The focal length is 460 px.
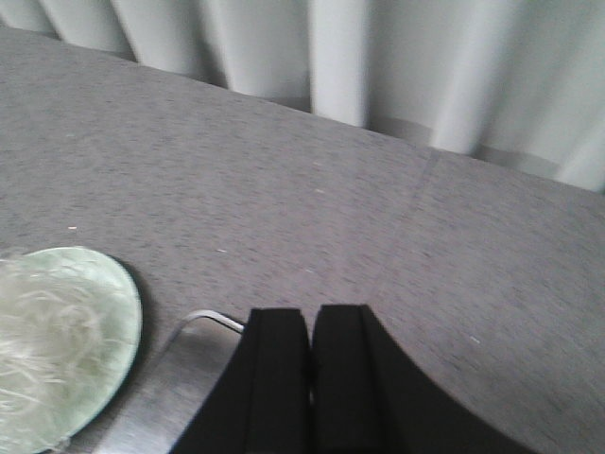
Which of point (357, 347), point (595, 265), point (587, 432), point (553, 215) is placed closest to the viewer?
point (357, 347)

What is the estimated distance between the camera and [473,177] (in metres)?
0.48

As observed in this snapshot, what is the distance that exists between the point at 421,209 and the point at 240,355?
40.5 cm

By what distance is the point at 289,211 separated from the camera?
1.571 ft

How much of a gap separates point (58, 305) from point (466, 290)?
0.35 meters

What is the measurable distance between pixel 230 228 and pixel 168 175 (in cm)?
10.3

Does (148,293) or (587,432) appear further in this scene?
(148,293)

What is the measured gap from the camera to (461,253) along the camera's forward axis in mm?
440

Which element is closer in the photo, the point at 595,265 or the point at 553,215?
the point at 595,265

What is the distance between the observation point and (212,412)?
0.242 feet

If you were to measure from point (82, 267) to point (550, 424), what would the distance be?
42.7 cm

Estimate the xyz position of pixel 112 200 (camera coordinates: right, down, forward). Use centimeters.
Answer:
(-20.0, -1.7, 50.2)

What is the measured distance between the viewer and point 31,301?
383 mm

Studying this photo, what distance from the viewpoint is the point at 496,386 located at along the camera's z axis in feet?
1.24

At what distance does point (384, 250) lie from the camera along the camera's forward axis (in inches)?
17.64

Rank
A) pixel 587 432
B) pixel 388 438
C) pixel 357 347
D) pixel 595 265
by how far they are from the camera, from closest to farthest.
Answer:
1. pixel 388 438
2. pixel 357 347
3. pixel 587 432
4. pixel 595 265

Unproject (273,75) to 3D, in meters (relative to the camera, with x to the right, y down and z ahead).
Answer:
(-0.031, -0.169, 0.560)

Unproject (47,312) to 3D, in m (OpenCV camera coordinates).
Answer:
(-0.206, 0.079, 0.384)

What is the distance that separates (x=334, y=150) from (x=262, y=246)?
0.14 meters

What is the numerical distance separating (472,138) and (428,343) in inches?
8.66

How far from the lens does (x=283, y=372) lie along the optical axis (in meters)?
0.08

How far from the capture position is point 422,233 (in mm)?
455

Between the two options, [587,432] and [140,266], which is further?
[140,266]
